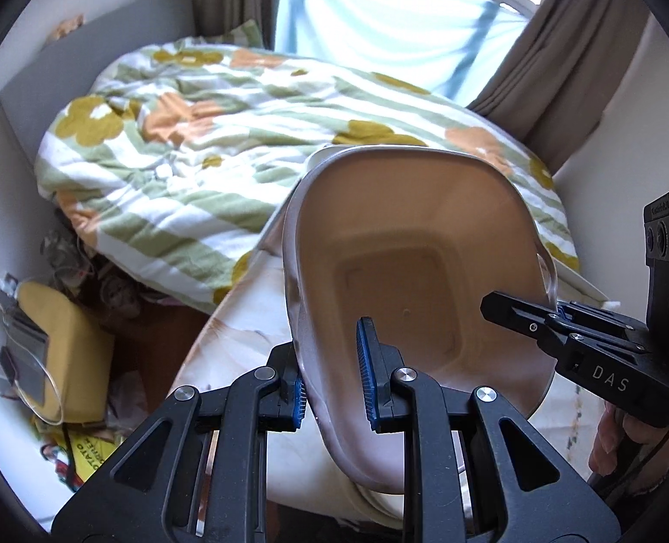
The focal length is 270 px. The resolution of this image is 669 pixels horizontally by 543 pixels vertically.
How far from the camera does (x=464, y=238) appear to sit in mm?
160

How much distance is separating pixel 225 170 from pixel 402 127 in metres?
0.533

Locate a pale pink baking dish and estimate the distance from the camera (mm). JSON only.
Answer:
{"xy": [413, 269], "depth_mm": 171}

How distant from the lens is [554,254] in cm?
63.1

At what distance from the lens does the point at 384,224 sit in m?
0.153

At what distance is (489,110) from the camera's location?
0.918m

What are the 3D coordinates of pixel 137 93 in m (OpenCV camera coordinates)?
(-0.619, -0.544, 0.511)

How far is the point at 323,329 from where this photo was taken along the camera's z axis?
14.1cm

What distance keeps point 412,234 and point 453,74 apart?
1359 millimetres

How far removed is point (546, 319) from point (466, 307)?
6.2 centimetres

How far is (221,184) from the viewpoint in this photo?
52.2cm

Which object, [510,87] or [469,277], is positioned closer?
[469,277]

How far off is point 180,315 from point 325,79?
1.004 m

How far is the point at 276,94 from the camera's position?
68.5 centimetres

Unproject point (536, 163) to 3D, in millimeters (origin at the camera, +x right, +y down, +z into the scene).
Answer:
(887, -461, 846)

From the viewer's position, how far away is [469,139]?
77.6cm

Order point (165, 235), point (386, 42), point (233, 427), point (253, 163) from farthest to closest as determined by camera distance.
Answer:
point (386, 42) → point (253, 163) → point (165, 235) → point (233, 427)

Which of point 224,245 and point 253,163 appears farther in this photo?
point 253,163
